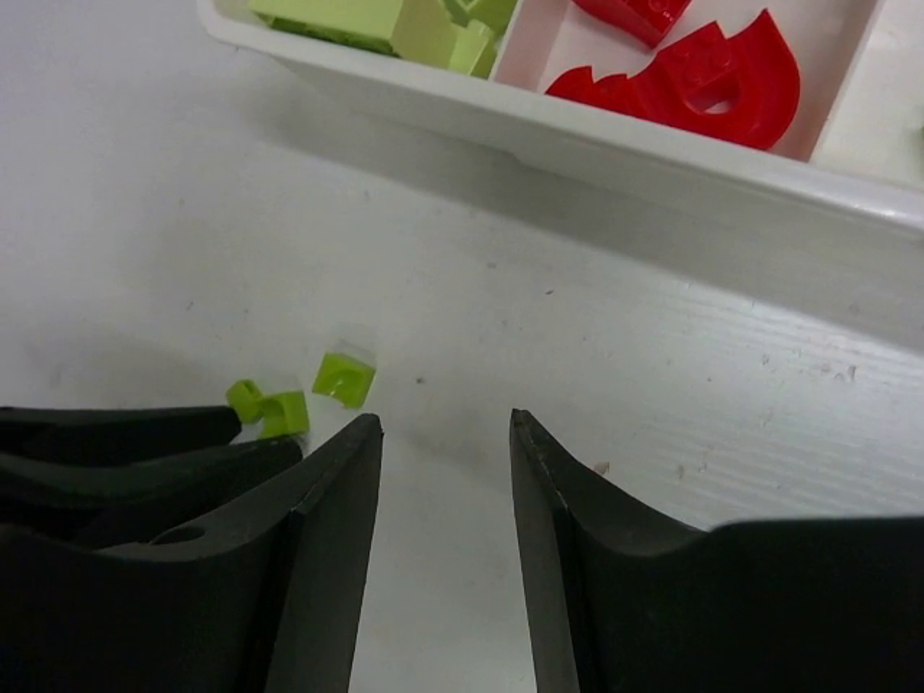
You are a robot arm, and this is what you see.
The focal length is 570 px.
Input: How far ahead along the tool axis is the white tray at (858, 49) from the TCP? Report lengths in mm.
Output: 79 mm.
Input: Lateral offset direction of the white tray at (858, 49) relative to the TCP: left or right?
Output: Right.
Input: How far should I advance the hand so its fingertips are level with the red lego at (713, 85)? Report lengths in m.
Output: 0.080 m.
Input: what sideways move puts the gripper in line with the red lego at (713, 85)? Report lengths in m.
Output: Right: 0.077 m.
